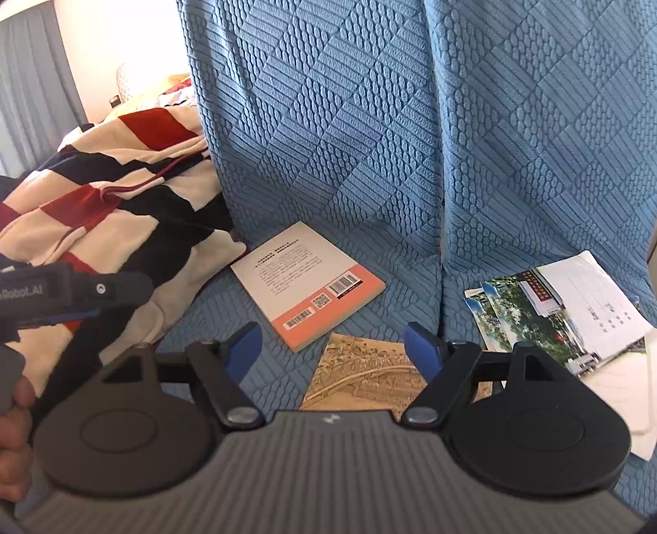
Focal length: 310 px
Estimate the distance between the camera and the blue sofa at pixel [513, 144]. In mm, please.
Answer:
approximately 270 mm
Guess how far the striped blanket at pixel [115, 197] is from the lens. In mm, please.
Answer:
approximately 383 mm
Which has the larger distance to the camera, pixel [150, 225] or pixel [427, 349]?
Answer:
pixel [150, 225]
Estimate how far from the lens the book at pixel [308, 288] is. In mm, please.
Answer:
approximately 418 mm
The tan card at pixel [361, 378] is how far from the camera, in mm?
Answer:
approximately 305 mm
